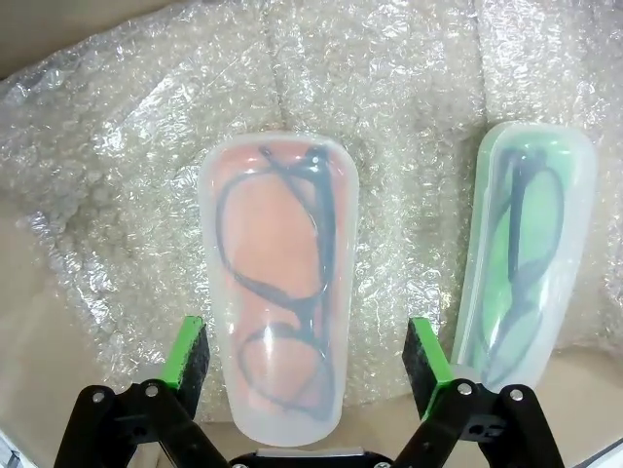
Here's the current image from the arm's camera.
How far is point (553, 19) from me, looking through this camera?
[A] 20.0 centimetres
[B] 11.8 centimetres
[B] 11.8 centimetres
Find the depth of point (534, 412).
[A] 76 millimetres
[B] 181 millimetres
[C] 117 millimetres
[A] 76 millimetres
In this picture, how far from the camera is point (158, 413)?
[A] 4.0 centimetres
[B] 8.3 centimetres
[B] 8.3 centimetres
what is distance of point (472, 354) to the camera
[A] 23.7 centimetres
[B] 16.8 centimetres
[B] 16.8 centimetres
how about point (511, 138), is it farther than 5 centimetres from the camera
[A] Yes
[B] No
[A] Yes
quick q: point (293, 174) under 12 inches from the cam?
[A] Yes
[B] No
[A] Yes
